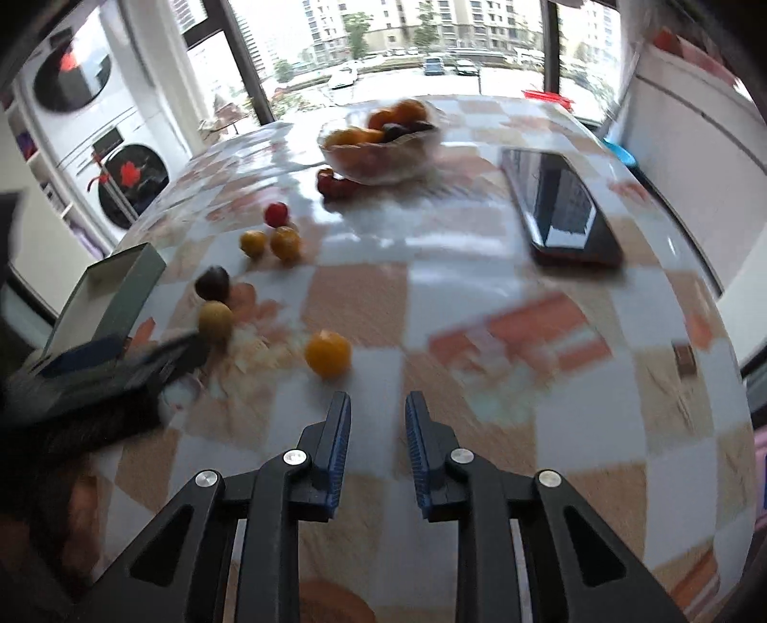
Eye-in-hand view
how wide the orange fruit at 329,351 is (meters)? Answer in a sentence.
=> The width across the orange fruit at 329,351 works out to 0.024 meters.
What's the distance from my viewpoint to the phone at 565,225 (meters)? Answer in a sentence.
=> The camera is separated from the phone at 565,225 by 0.168 meters.
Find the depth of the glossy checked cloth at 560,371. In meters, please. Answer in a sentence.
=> The glossy checked cloth at 560,371 appears at a camera distance of 0.127 meters.
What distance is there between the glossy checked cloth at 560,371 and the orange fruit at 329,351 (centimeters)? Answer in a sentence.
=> The Euclidean distance from the glossy checked cloth at 560,371 to the orange fruit at 329,351 measures 11.7 centimeters.
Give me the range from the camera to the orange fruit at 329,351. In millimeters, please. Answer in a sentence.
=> Along the camera's viewing axis, the orange fruit at 329,351 is 140 millimeters out.
